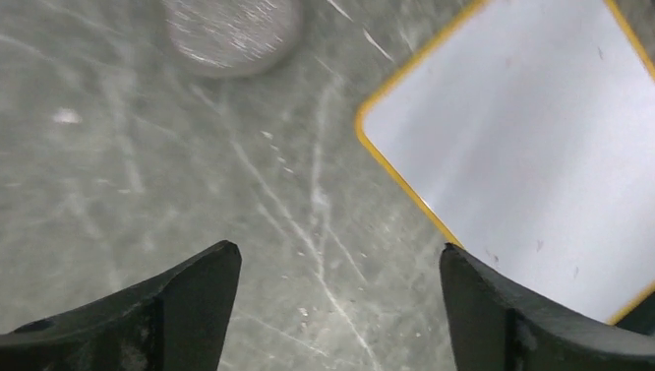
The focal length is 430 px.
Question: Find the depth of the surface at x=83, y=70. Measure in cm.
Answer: Around 30.0 cm.

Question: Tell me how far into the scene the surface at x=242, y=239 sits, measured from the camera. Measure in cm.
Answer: Around 33.1 cm.

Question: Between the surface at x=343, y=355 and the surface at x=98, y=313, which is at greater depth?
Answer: The surface at x=343, y=355.

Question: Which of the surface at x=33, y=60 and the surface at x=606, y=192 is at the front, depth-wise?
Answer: The surface at x=33, y=60.

